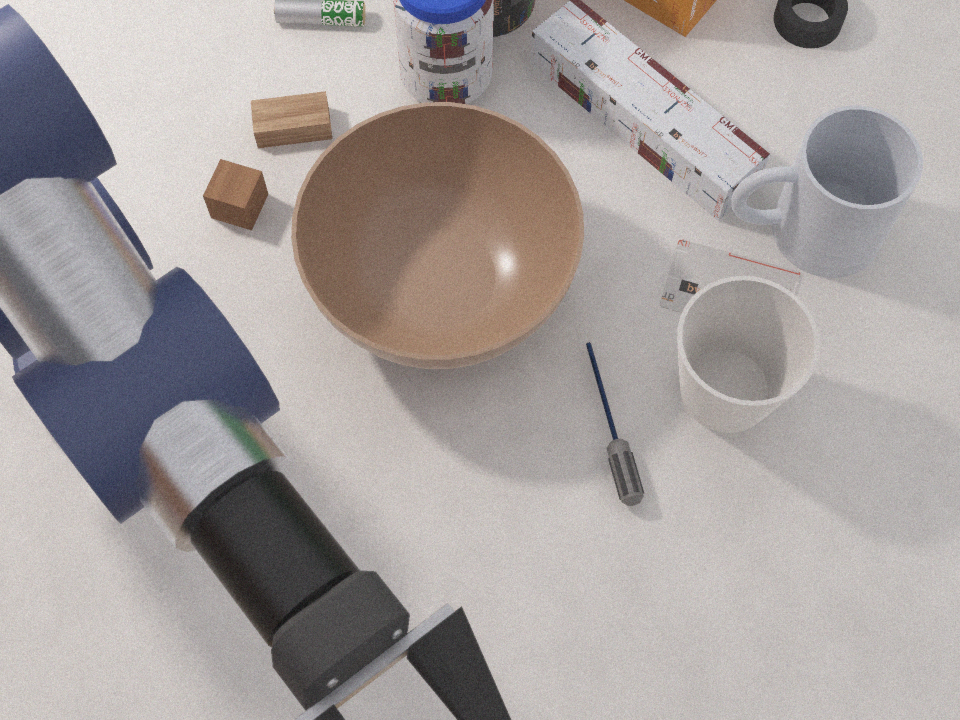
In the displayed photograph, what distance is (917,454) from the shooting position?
2.847 ft

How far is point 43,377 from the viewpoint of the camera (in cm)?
60.1

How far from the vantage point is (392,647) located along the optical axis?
0.59m

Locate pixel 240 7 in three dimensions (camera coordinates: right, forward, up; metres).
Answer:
(-0.178, 1.007, 0.263)

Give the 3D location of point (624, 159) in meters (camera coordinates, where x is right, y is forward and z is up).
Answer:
(0.102, 0.955, 0.142)

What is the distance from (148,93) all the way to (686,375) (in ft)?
1.47

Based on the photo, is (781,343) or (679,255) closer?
(781,343)

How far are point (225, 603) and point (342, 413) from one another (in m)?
0.14

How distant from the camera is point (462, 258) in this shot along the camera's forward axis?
3.016 feet

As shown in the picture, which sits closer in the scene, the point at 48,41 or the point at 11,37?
the point at 11,37

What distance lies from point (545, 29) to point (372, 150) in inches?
6.26

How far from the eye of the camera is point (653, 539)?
2.774 ft

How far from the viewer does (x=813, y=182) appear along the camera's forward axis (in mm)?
839

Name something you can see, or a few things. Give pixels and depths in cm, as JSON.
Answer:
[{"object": "battery", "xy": [320, 12], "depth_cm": 98.5}, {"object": "bowl", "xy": [437, 234], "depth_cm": 92.7}]

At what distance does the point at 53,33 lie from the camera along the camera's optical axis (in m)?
1.00

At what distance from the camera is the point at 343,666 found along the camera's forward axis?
1.845 ft

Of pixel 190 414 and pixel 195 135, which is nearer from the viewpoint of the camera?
pixel 190 414

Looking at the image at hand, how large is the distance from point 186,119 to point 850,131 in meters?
0.46
